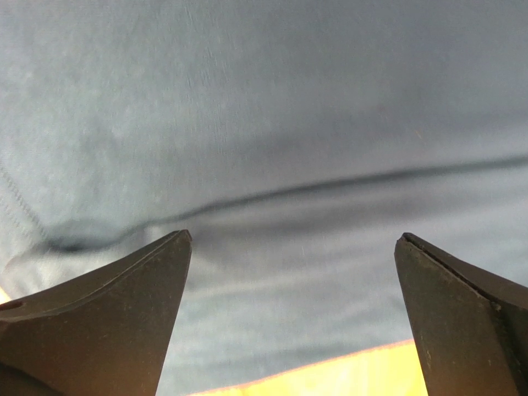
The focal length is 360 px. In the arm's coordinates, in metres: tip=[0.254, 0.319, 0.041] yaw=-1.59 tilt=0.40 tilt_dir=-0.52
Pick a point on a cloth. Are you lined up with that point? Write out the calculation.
Cloth: pixel (302, 128)
Spot straight below the gripper: (281, 209)
Offset right in the image ≈ 0.010 m
Offset up in the image ≈ 0.040 m
Image right, in the arm's axes = (cos(yaw), sin(yaw)) = (cos(-1.59), sin(-1.59)) = (-0.019, -1.000)
Image up, in the arm's axes = (-sin(yaw), cos(yaw)) = (1.000, -0.019)
Move = offset right × image right + offset up × image up = 0.010 × (-0.019, -1.000) + 0.040 × (1.000, -0.019) = (0.040, -0.011) m
Target = tip + move = (0.254, 0.319) + (0.040, -0.011) = (0.294, 0.308) m
Length of the move = √(0.040² + (-0.011)²) = 0.041 m
Lined up (within 0.02 m)? 0.041 ≥ 0.02, so no
